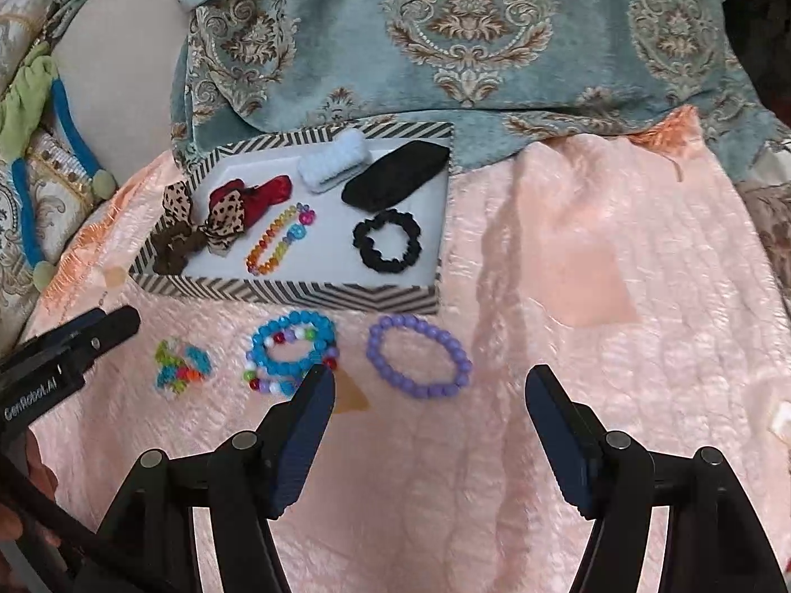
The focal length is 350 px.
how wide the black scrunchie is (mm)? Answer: 54
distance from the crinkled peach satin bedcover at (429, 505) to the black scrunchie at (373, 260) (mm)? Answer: 189
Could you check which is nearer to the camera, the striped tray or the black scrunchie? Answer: striped tray
